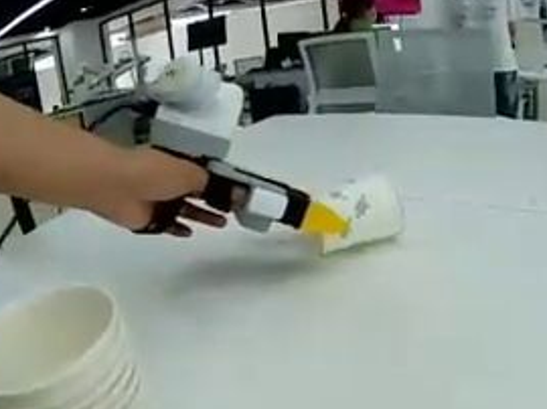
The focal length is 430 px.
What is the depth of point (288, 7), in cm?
507.3
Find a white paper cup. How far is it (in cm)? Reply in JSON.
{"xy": [367, 201], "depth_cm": 39.6}
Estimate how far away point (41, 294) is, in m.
0.175
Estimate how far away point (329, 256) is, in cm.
42.0
